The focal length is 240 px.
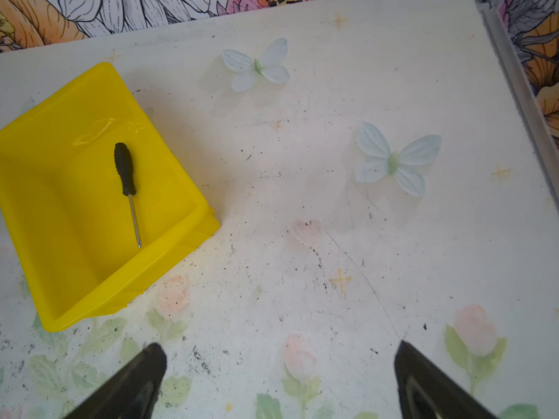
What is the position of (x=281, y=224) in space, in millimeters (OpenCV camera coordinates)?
(2, 18, 292)

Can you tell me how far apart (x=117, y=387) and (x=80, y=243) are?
316mm

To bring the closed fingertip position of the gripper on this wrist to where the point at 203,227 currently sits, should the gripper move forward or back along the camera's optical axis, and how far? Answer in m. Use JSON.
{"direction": "forward", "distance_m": 0.168}

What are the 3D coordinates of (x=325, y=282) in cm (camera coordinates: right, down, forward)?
(5.3, 8.0, 26.7)

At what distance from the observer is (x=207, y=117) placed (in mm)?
351

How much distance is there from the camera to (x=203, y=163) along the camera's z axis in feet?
1.076

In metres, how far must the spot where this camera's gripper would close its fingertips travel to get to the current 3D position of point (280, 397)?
0.195

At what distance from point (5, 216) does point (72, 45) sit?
13.20 inches

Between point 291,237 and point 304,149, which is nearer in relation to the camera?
point 291,237

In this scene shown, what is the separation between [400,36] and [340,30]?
8.8cm

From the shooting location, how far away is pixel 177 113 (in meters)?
0.358

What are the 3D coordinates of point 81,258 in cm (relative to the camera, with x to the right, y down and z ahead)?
(-24.7, 5.7, 28.9)

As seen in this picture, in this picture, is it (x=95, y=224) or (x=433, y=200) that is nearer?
(x=433, y=200)

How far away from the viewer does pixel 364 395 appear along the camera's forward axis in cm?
23.2

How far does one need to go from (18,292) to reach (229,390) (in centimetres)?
30.0

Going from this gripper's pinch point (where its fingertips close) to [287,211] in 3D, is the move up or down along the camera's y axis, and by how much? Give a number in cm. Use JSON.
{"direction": "up", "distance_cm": 5.1}

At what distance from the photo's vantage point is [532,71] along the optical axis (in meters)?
0.366

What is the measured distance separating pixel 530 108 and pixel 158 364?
1.549 feet

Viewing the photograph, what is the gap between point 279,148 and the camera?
0.324m

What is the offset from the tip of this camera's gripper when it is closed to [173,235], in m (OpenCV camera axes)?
(-0.099, -0.030, 0.130)

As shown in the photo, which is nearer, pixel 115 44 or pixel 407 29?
pixel 407 29

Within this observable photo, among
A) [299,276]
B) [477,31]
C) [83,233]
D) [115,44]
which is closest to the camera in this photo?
[299,276]

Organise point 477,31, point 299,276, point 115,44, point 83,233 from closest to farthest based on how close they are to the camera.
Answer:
point 299,276, point 83,233, point 477,31, point 115,44

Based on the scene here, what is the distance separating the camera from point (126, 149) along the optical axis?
0.327m

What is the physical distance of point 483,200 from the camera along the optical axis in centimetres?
27.9

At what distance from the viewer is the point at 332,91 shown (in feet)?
1.127

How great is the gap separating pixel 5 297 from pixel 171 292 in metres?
0.225
